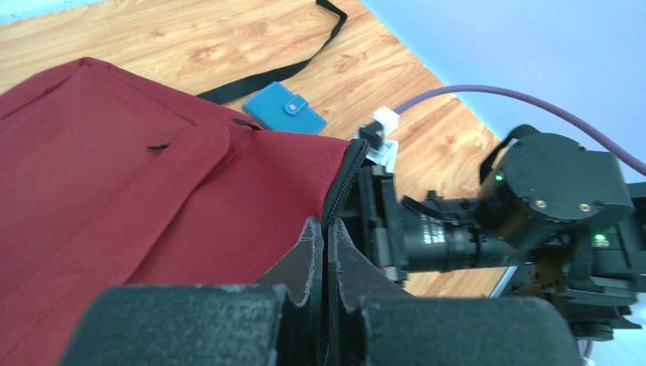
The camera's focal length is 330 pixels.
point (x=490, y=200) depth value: 8.3 in
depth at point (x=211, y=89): 18.7 in
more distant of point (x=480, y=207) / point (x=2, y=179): point (x=2, y=179)
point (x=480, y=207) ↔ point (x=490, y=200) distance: 0.7 in
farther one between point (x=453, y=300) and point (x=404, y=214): point (x=404, y=214)
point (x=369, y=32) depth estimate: 25.5 in
